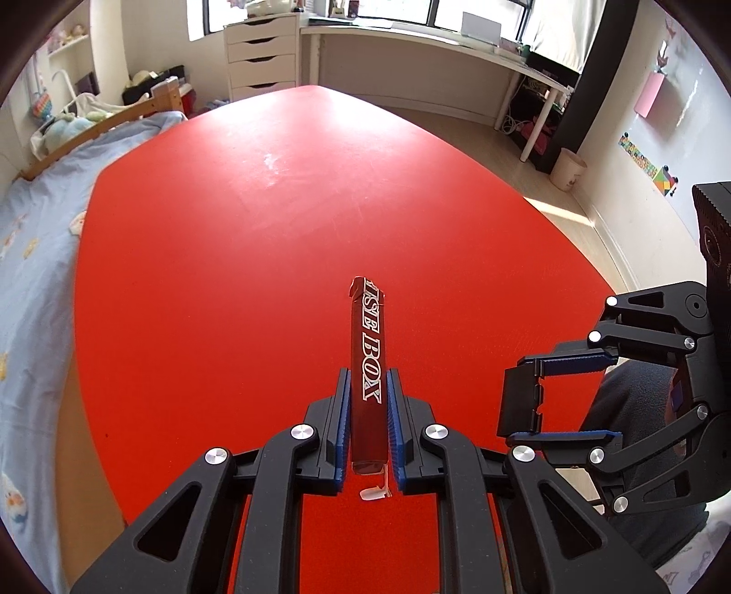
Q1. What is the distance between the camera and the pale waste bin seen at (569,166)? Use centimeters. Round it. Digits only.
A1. 116

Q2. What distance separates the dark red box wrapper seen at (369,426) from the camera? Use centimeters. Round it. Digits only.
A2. 10

